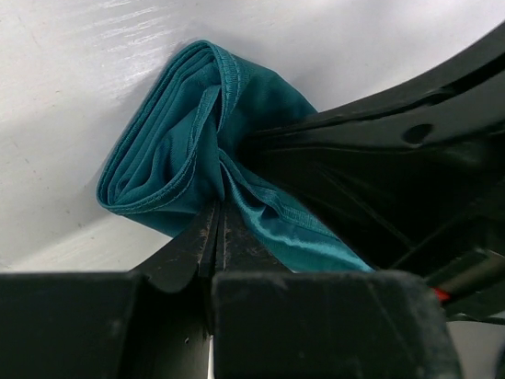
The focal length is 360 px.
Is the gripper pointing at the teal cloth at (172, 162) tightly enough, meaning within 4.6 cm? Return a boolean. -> true
